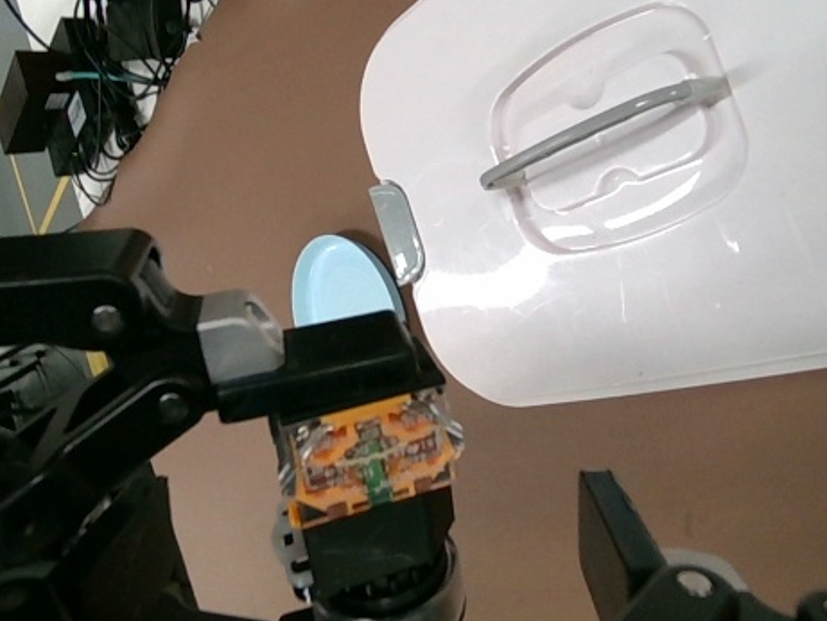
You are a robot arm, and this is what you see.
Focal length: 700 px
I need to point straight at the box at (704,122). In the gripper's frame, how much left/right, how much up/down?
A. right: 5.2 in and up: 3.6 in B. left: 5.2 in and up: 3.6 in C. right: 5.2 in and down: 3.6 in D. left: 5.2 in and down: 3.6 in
A.
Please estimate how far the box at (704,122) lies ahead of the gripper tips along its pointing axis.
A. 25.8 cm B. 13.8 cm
B.
